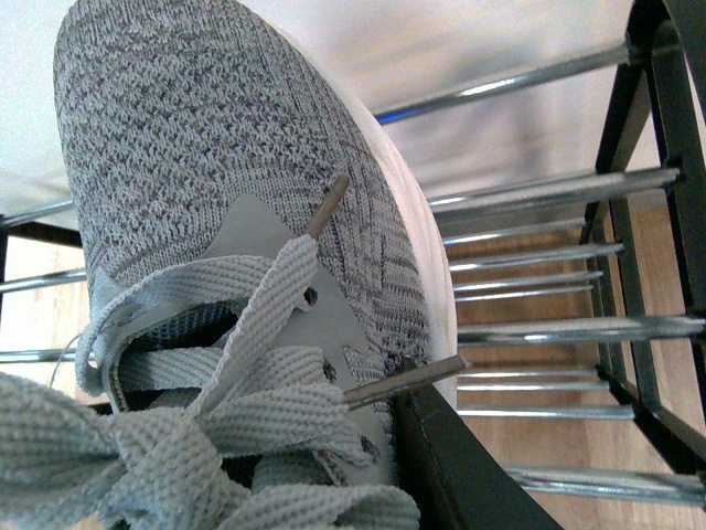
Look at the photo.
Taking depth into account, what's the distance between the surface at (x=345, y=28) and the surface at (x=412, y=331)?
20.3 cm
Taking depth into account, what's the distance between the surface at (x=510, y=480) and the surface at (x=196, y=410)?
4.7 cm
Taking depth into account, what's the distance between the surface at (x=370, y=392) and the surface at (x=438, y=440)?
1.4 cm
quick check: the surface at (x=438, y=440) or the surface at (x=345, y=28) closer to cam?
the surface at (x=438, y=440)
camera to the surface at (x=70, y=404) distance pls
6.0 cm
Is the surface at (x=370, y=392) less than 20 cm out from the lens?
yes
What is the distance between the camera and the surface at (x=510, y=480)?
6.4 cm
Check which of the surface at (x=412, y=331) and the surface at (x=196, y=410) is farther from the camera.
the surface at (x=412, y=331)
